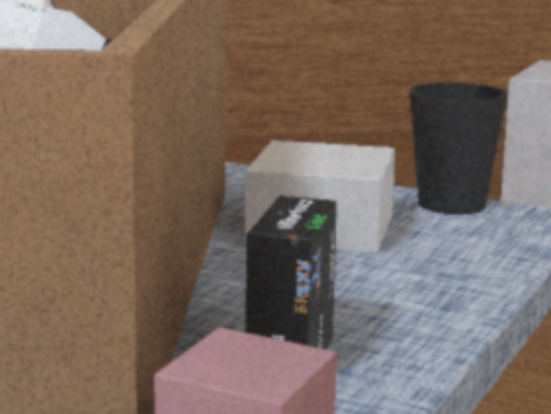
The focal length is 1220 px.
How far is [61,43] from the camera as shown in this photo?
596mm

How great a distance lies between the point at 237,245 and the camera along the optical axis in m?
0.770

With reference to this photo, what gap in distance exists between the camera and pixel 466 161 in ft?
2.705

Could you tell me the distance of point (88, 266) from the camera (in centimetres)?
47.4

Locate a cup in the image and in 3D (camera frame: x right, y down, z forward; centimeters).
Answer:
(456,143), at (11.9, -4.2, 82.0)

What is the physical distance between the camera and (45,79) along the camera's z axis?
45.3 cm

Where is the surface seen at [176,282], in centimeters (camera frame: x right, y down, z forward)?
(-4.9, 3.8, 61.0)

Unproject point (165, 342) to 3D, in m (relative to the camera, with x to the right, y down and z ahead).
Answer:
(-0.052, 0.064, 0.573)

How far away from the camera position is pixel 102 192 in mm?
465

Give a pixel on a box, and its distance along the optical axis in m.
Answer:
(292, 272), 0.556 m

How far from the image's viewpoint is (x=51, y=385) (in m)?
0.490

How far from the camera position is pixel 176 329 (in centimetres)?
61.7
